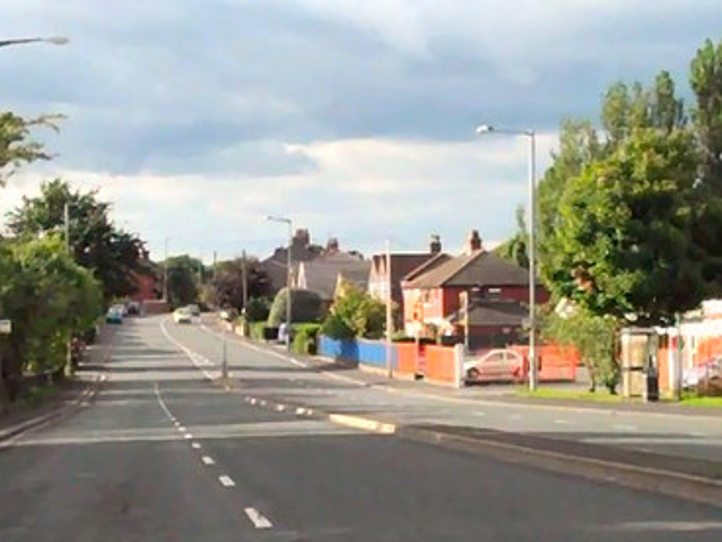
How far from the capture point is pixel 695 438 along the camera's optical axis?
114 ft

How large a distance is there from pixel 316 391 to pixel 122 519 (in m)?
57.5

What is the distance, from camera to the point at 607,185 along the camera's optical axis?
68.6 metres

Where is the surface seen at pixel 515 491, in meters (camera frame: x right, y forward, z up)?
(2.00, 21.76, -2.86)

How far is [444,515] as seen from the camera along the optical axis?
1882 cm

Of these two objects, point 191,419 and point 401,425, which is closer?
point 401,425

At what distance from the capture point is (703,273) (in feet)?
232

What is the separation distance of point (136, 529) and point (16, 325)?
162 feet

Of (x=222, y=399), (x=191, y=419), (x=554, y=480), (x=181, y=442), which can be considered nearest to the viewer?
(x=554, y=480)

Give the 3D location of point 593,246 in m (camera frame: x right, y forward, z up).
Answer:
(9.44, 68.53, 0.99)

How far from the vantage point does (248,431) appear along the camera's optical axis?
41703 mm

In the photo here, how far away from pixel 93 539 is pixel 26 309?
5065 cm

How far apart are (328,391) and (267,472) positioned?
49.9 metres

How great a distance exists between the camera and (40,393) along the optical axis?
72042 millimetres

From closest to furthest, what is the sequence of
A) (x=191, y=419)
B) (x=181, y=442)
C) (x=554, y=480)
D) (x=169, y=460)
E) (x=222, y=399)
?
(x=554, y=480) < (x=169, y=460) < (x=181, y=442) < (x=191, y=419) < (x=222, y=399)

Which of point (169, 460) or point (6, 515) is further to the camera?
point (169, 460)

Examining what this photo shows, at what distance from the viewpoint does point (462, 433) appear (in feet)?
111

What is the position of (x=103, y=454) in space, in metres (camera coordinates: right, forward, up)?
(-5.12, 33.36, -3.64)

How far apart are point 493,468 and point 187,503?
21.4ft

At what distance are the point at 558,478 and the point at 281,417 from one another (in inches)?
1063

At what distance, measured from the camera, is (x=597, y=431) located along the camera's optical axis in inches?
1507

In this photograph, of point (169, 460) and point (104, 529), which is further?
point (169, 460)

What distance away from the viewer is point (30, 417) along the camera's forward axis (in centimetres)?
5292
